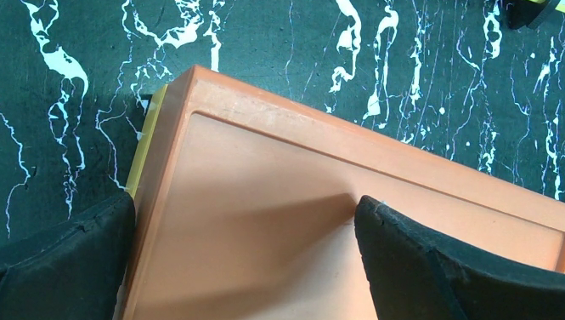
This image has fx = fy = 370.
Next: pixel column 294, row 53 or pixel column 430, row 247, which is closer to the camera? -> pixel column 430, row 247
From the camera's point of view, is pixel column 197, row 157 or pixel column 504, row 240 farther away? -> pixel column 504, row 240
Estimate depth: pixel column 340, row 301. -> 16.0 cm
Which is closest to the camera between pixel column 340, row 88 and pixel column 524, row 29? -> pixel column 340, row 88
